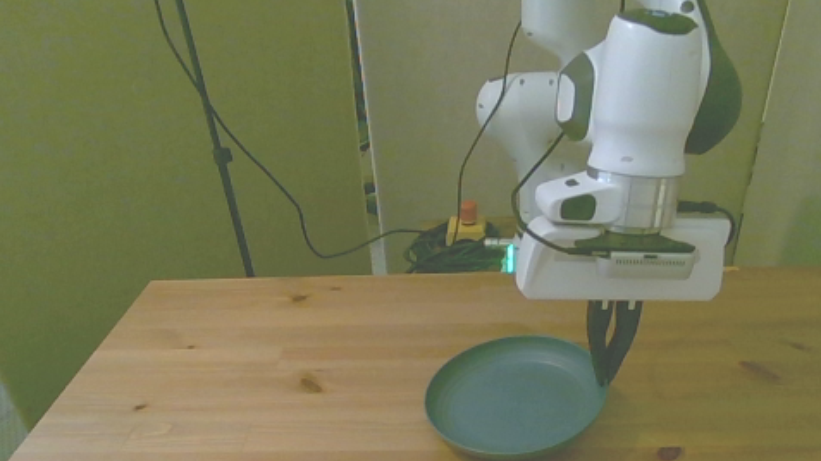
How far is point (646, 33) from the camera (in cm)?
53.3
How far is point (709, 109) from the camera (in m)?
0.633
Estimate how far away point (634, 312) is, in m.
0.656
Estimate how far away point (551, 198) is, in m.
0.598
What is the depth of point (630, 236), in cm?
60.3
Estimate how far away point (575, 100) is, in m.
0.611
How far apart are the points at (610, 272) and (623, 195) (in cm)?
8.2
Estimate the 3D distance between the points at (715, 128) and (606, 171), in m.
0.146
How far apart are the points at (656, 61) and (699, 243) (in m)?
0.176
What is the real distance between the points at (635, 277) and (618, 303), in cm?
3.5
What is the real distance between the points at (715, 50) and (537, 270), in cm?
28.0
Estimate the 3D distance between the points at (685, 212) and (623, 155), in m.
0.099
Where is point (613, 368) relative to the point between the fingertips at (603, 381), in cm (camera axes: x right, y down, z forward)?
0.7, -1.4, -1.7
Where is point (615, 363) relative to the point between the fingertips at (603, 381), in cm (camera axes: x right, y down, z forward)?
0.8, -1.9, -2.0
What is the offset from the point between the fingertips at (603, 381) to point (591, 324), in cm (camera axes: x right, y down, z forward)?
-1.8, -5.9, -2.4
